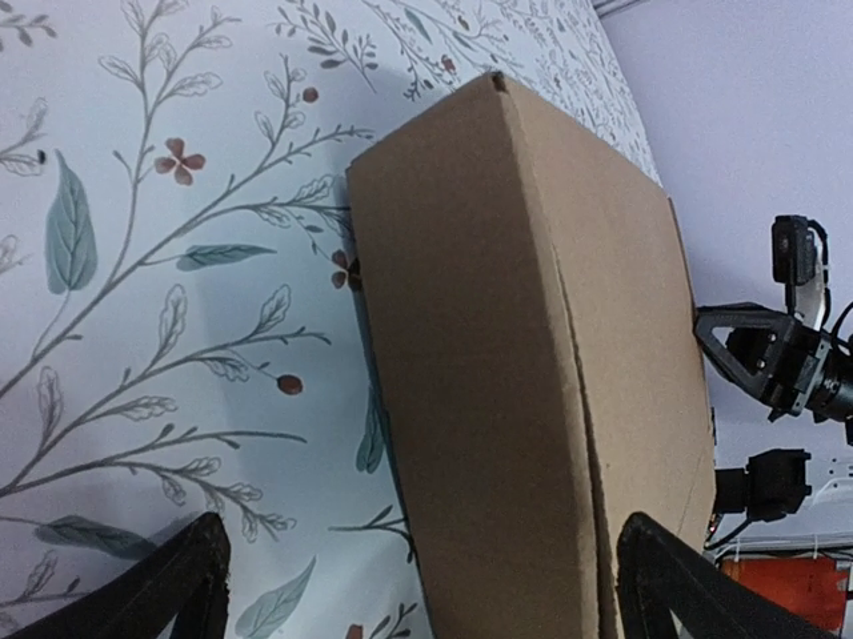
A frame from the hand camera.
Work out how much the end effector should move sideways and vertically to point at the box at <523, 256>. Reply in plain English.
Along its own axes, the gripper should go toward the box at <523, 256> by 2.3 centimetres right and 5.5 centimetres up.
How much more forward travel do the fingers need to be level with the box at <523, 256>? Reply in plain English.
Along the gripper's pointing direction, the box at <523, 256> lies ahead of the fingertips by 3.9 centimetres.
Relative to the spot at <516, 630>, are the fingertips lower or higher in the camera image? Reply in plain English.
In the camera image, the fingertips appear higher than the spot at <516, 630>.
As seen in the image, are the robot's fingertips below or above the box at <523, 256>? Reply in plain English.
In the image, the robot's fingertips are below the box at <523, 256>.
